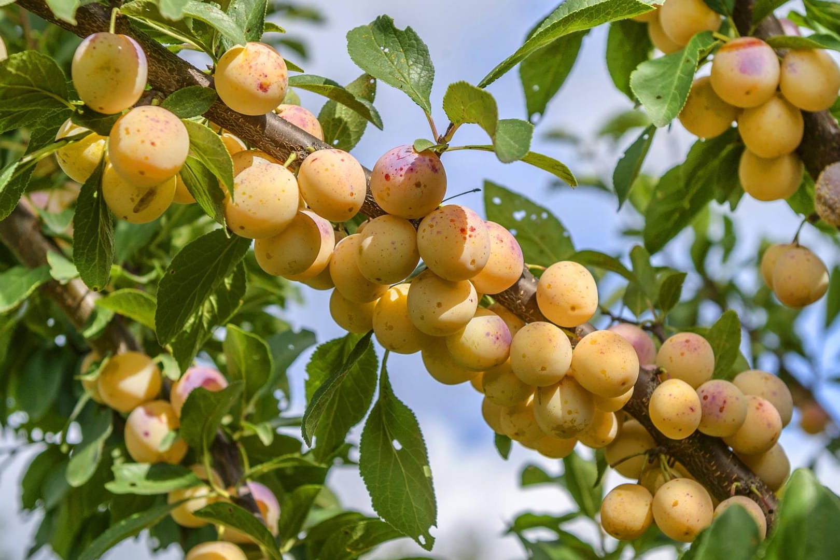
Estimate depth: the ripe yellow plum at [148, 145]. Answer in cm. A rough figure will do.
The depth is 36 centimetres.
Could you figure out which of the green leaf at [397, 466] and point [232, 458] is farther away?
Point [232, 458] lies farther out.
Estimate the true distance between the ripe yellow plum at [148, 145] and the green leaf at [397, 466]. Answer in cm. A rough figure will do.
17 centimetres or so.
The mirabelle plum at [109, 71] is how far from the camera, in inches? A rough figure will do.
Somewhere near 14 inches.
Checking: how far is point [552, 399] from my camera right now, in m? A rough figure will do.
That's 0.42 metres.
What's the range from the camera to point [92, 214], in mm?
The depth is 402 millimetres.
